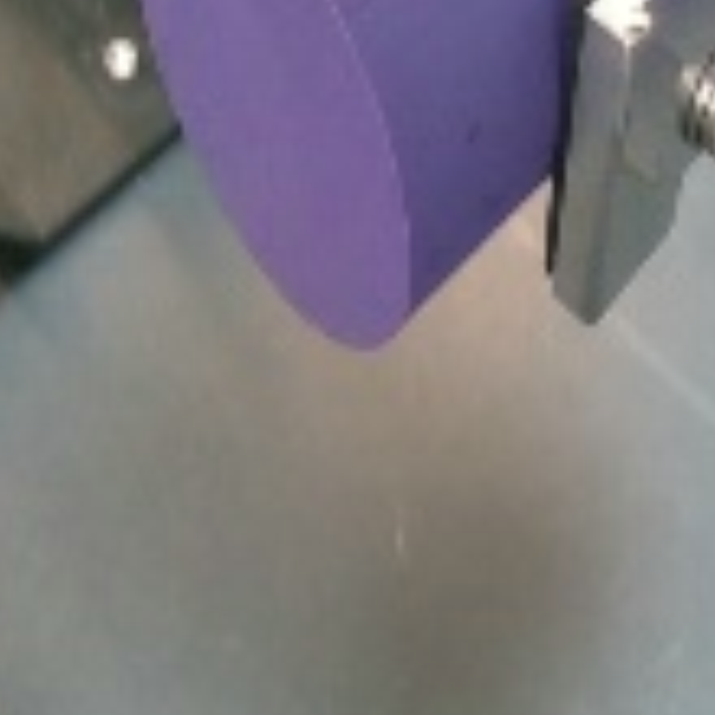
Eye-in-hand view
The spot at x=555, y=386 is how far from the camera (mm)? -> 266 mm
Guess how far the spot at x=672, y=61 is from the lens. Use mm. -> 105 mm
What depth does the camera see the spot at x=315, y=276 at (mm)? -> 134 mm
